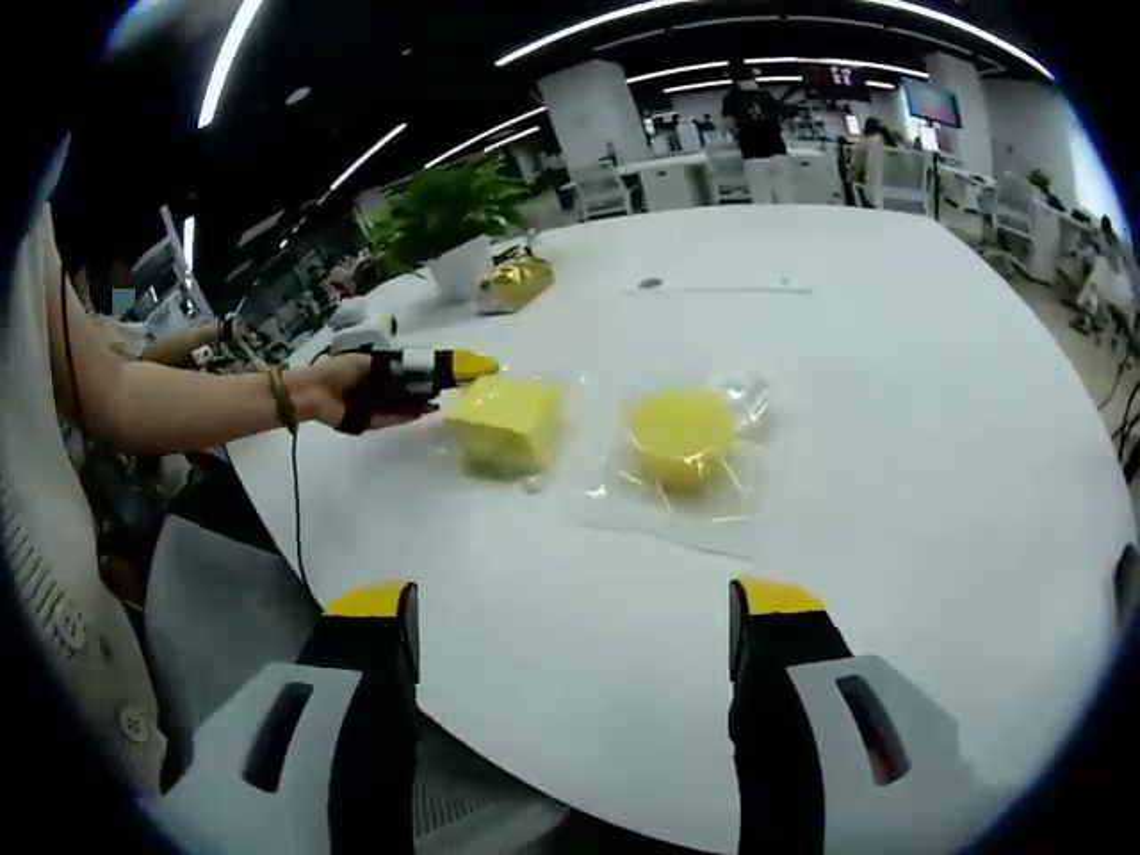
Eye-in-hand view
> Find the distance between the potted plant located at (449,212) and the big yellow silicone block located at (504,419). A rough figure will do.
0.58 m.
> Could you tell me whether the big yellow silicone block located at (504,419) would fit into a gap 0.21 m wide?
Yep.
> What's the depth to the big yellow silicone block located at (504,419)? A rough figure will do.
0.33 m.
